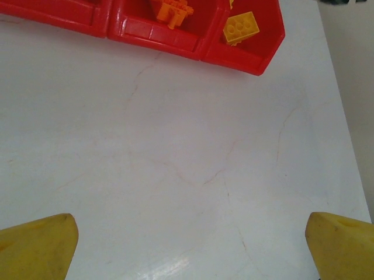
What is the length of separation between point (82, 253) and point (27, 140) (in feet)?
0.381

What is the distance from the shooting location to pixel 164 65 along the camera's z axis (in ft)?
0.988

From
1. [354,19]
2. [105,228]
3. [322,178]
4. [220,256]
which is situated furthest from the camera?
[354,19]

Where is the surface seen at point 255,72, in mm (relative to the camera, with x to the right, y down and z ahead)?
(108, -105, 357)

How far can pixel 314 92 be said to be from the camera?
51.1 cm

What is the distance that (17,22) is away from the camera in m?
0.217

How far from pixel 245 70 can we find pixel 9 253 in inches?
13.53

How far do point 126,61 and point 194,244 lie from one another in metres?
0.235

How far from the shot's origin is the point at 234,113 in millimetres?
357

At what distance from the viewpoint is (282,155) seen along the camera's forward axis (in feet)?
1.337

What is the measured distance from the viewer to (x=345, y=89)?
62.4 centimetres

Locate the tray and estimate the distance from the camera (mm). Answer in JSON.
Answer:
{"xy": [152, 32], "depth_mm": 250}

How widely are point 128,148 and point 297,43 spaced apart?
0.460 meters

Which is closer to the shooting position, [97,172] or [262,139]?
[97,172]

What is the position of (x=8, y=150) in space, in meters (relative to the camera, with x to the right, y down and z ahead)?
(-0.155, 0.010, 0.196)

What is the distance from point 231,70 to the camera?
0.371 m

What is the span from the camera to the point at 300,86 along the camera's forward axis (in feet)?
1.579

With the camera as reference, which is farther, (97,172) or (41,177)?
(97,172)
